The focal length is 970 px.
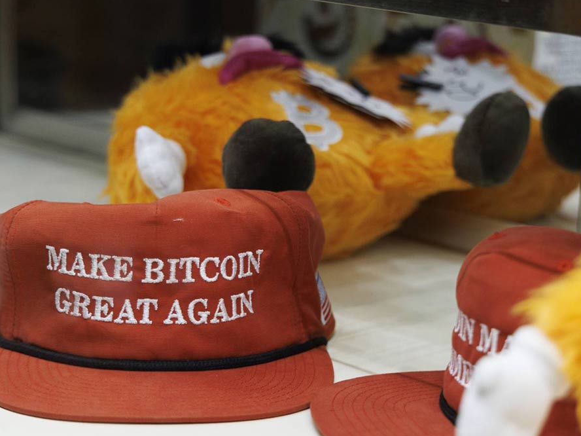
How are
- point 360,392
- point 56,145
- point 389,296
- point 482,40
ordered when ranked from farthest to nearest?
point 56,145 > point 482,40 > point 389,296 > point 360,392

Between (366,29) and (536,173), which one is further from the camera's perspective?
(366,29)

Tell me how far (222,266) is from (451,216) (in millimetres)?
442

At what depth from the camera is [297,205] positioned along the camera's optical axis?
0.75 m

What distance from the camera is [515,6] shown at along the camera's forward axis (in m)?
0.70

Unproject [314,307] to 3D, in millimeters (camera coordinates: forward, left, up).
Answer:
(772, -19, -71)

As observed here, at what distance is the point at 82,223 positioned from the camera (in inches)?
27.6

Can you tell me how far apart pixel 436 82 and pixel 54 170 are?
1.89ft

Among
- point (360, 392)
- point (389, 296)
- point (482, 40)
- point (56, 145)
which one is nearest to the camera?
point (360, 392)

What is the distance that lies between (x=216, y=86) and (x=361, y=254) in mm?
239

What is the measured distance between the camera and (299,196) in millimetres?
775

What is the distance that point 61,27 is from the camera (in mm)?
1670

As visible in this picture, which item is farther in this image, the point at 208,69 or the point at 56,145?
the point at 56,145

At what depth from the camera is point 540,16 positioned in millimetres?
732

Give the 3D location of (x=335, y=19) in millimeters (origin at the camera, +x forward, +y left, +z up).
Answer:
(1379, -64, 284)

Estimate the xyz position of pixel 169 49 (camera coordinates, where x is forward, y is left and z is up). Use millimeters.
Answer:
(1223, 152, 211)

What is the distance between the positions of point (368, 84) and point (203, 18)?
22.0 inches

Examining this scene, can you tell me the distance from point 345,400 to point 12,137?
1103 millimetres

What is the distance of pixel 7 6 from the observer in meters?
1.65

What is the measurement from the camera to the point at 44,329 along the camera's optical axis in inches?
28.7

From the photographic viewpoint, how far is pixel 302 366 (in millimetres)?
739

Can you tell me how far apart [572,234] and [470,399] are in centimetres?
21

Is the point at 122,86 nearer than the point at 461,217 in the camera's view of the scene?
No
